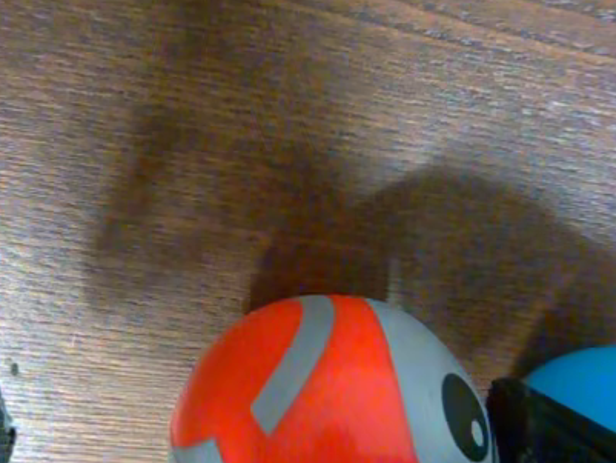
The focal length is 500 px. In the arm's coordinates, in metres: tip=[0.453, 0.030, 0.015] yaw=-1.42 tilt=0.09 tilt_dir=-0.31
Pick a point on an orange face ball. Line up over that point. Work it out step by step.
Orange face ball: at (331, 416)
Going straight down, the gripper lands at: (244, 332)
Error right in the image ≈ 0.012 m
Error up in the image ≈ 0.013 m (measured in the arm's xy plane; from this camera angle, the point appears below the landing spot)
Image right, in the arm's axes = (cos(yaw), sin(yaw)) = (cos(-1.42), sin(-1.42)) = (0.150, -0.989)
Image up, in the arm's axes = (-sin(yaw), cos(yaw)) = (0.989, 0.150)
Move = error right × image right + error up × image up = 0.012 × (0.150, -0.989) + 0.013 × (0.989, 0.150) = (0.015, -0.010) m
New position = tip + move = (0.453, 0.030) + (0.015, -0.010) = (0.468, 0.020) m
Distance to move = √(0.015² + (-0.010)²) = 0.018 m
Lined up before the move (within 0.02 m)? 0.018 < 0.02, so yes
